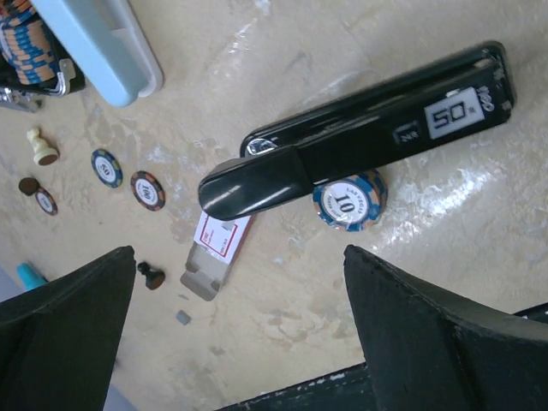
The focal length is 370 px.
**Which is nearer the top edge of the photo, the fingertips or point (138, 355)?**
The fingertips are closer to the top edge than point (138, 355).

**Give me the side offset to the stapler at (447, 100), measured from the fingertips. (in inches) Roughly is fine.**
I'd say 3 in to the right.

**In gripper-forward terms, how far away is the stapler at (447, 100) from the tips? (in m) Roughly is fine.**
Around 0.05 m to go.

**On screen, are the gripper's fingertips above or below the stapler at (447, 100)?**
In the picture, the gripper's fingertips are below the stapler at (447, 100).

